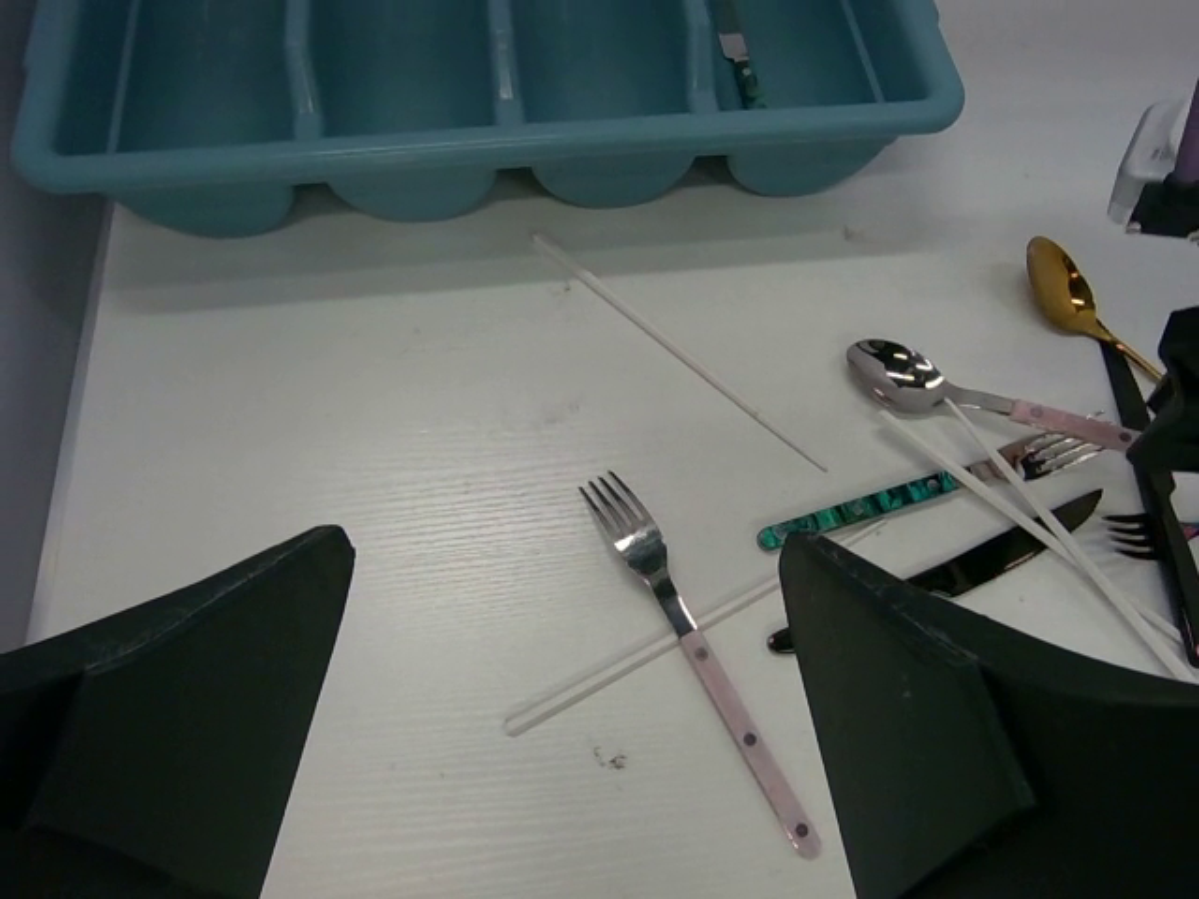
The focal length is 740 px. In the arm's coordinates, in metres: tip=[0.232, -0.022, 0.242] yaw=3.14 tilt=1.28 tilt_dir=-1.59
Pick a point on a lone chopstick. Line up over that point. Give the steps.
Lone chopstick: at (675, 353)
Spot straight below the gripper: (564, 676)
Offset right in the image ≈ 0.063 m
Offset up in the image ≈ 0.187 m
Image right, in the arm's axes = (cos(yaw), sin(yaw)) = (cos(3.14), sin(3.14)) = (-1.000, 0.002)
Image up, in the arm's axes = (-sin(yaw), cos(yaw)) = (-0.002, -1.000)
Move = offset right × image right + offset up × image up = 0.063 × (-1.000, 0.002) + 0.187 × (-0.002, -1.000) = (-0.063, -0.187) m
New position = tip + move = (0.232, -0.022) + (-0.063, -0.187) = (0.169, -0.209) m
Distance to move = √((-0.063)² + (-0.187)²) = 0.197 m
Lined up before the move (within 0.02 m)? 0.197 ≥ 0.02, so no
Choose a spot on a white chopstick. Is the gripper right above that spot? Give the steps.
White chopstick: at (621, 663)
Spot straight below the gripper: (564, 676)
Offset right in the image ≈ 0.028 m
Offset up in the image ≈ 0.006 m
Image right, in the arm's axes = (cos(yaw), sin(yaw)) = (cos(3.14), sin(3.14)) = (-1.000, 0.002)
Image up, in the arm's axes = (-sin(yaw), cos(yaw)) = (-0.002, -1.000)
Move = offset right × image right + offset up × image up = 0.028 × (-1.000, 0.002) + 0.006 × (-0.002, -1.000) = (-0.028, -0.006) m
New position = tip + move = (0.232, -0.022) + (-0.028, -0.006) = (0.204, -0.028) m
Distance to move = √((-0.028)² + (-0.006)²) = 0.029 m
Lined up (within 0.02 m)? 0.029 ≥ 0.02, so no
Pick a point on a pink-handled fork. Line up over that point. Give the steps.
Pink-handled fork: at (694, 648)
Spot straight below the gripper: (564, 676)
Offset right in the image ≈ 0.066 m
Offset up in the image ≈ 0.013 m
Image right, in the arm's axes = (cos(yaw), sin(yaw)) = (cos(3.14), sin(3.14)) = (-1.000, 0.002)
Image up, in the arm's axes = (-sin(yaw), cos(yaw)) = (-0.002, -1.000)
Move = offset right × image right + offset up × image up = 0.066 × (-1.000, 0.002) + 0.013 × (-0.002, -1.000) = (-0.066, -0.013) m
New position = tip + move = (0.232, -0.022) + (-0.066, -0.013) = (0.166, -0.035) m
Distance to move = √((-0.066)² + (-0.013)²) = 0.067 m
Lined up before the move (within 0.02 m)? 0.067 ≥ 0.02, so no
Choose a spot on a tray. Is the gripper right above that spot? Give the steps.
Tray: at (471, 160)
Spot straight below the gripper: (564, 676)
Offset right in the image ≈ -0.054 m
Offset up in the image ≈ 0.254 m
Image right, in the arm's axes = (cos(yaw), sin(yaw)) = (cos(3.14), sin(3.14)) = (-1.000, 0.002)
Image up, in the arm's axes = (-sin(yaw), cos(yaw)) = (-0.002, -1.000)
Move = offset right × image right + offset up × image up = -0.054 × (-1.000, 0.002) + 0.254 × (-0.002, -1.000) = (0.053, -0.254) m
New position = tip + move = (0.232, -0.022) + (0.053, -0.254) = (0.285, -0.276) m
Distance to move = √(0.053² + (-0.254)²) = 0.259 m
Lined up (within 0.02 m)? 0.259 ≥ 0.02, so no
